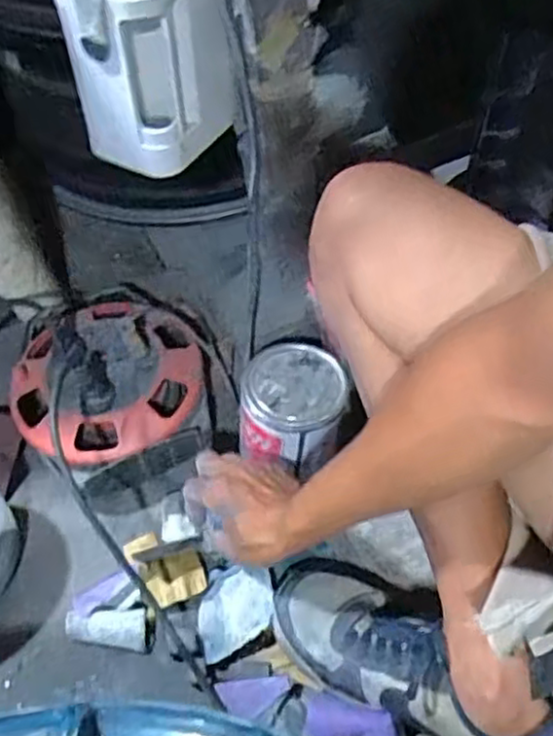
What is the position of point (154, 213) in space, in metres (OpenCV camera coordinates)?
(-0.167, -0.212, 0.974)

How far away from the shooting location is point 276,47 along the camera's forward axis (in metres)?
0.56

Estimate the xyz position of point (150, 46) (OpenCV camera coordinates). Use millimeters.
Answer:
(-96, -246, 539)

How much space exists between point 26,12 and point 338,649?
0.72 metres

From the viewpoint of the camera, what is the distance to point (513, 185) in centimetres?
71.9

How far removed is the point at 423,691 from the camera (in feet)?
1.85

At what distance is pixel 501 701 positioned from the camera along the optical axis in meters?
0.54

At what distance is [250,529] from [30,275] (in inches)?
16.41

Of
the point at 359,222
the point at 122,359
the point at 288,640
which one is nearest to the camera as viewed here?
the point at 359,222

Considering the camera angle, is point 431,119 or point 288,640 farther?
point 431,119

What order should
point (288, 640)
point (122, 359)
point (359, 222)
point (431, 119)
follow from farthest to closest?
point (431, 119), point (122, 359), point (288, 640), point (359, 222)

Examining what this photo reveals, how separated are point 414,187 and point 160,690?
1.586 ft

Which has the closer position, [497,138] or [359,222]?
[359,222]

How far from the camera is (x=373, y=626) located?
2.058 feet

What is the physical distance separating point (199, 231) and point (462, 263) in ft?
1.88

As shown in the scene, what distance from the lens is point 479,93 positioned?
3.981ft

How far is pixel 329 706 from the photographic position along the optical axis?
1.994 ft

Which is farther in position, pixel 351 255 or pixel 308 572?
pixel 308 572

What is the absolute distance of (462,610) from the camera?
0.55 m

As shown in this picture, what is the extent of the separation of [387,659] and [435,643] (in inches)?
1.67

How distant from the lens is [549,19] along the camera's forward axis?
3.744 ft

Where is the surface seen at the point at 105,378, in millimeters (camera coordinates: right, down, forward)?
(-174, 10, 732)

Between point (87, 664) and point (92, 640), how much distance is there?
2.2 cm
